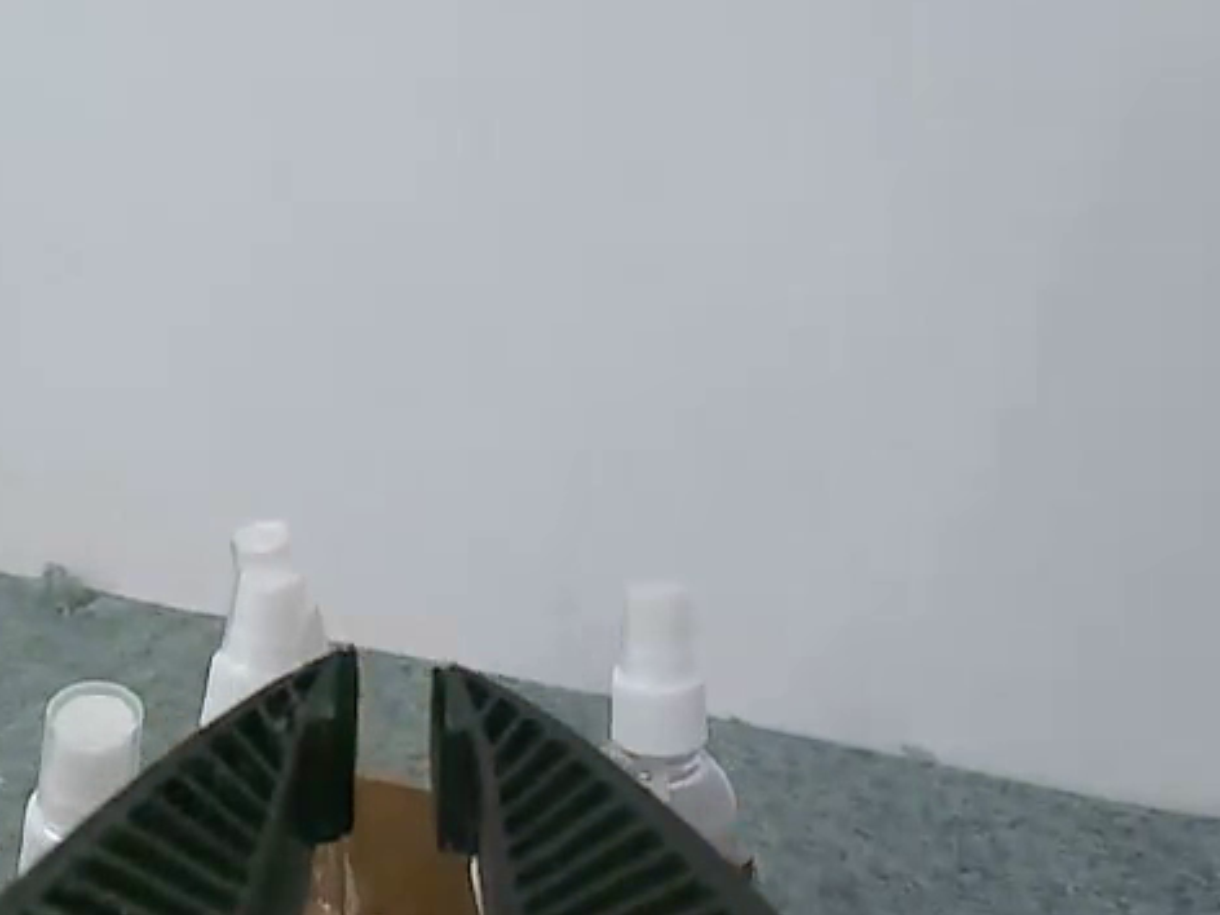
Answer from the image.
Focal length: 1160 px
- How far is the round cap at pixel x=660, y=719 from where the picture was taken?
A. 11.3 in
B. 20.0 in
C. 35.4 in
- A
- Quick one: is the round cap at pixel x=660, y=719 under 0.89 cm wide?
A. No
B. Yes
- A
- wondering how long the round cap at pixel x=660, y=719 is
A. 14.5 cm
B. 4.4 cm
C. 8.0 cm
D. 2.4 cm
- B
